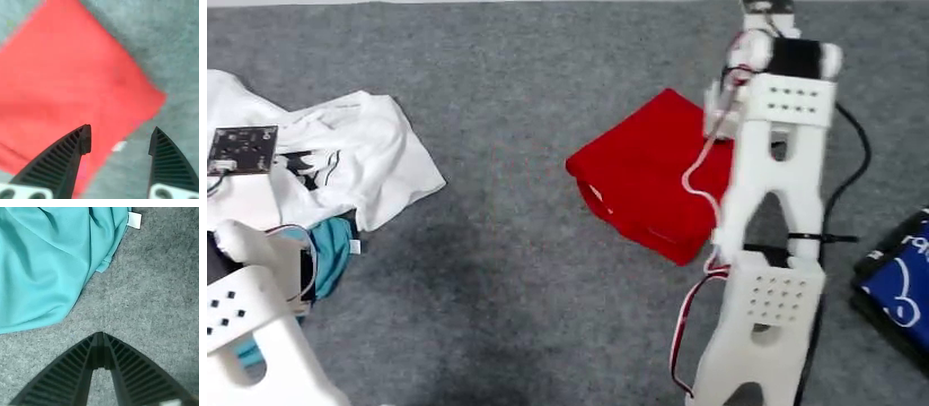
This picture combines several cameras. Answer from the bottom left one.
Question: Let me know whether the teal shirt at 27,264 is farther from the camera than 100mm.
Answer: yes

Question: depth of the spot at 32,354
Report lengths in millimetres. Roughly is fine. Just the number.
Answer: 250

Question: Tell me which of the spot at 9,304 and the spot at 9,397 sits nearer to the lens.
Answer: spot at 9,304

